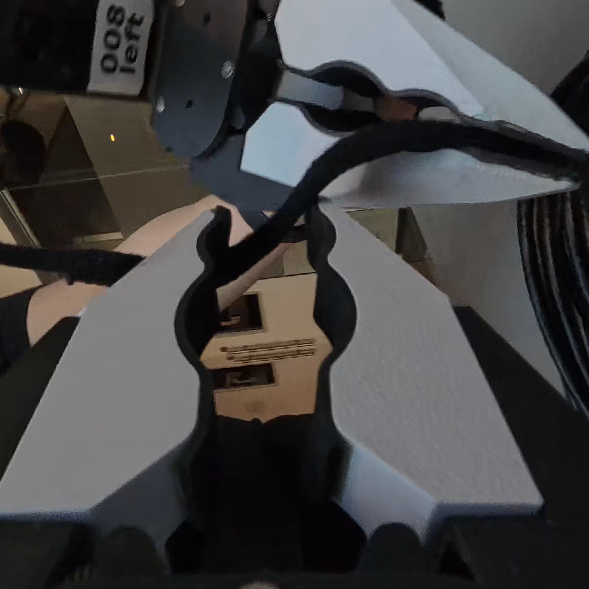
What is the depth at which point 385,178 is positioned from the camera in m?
0.141

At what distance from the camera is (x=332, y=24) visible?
146 millimetres

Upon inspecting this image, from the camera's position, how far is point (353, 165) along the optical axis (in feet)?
0.438

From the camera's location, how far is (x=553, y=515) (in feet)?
0.219

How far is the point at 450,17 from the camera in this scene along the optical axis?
0.372 metres

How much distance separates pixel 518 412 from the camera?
3.11 inches

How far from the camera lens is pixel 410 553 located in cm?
6.1

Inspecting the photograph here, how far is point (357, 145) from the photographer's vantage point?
130 mm

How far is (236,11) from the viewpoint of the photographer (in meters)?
0.167
